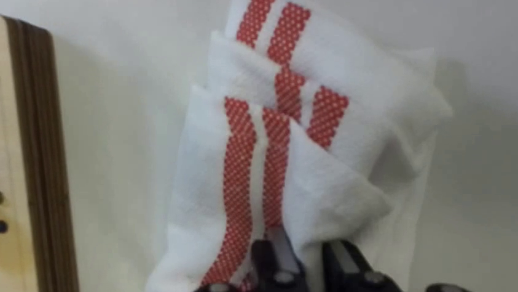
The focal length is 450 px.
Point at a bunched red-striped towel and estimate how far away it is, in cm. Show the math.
Location: (247, 166)
Opposite edges: (181, 140), (367, 225)
Size in pixels = √((367 − 181)² + (225 − 140)²) = 205 px
Real size ≈ 7.1 cm
Depth = focal length × real size / size in pixels = 450 × 7.1 / 205 = 15.6 cm
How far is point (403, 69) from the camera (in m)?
0.140
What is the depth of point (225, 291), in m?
0.117
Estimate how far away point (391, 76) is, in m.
0.140
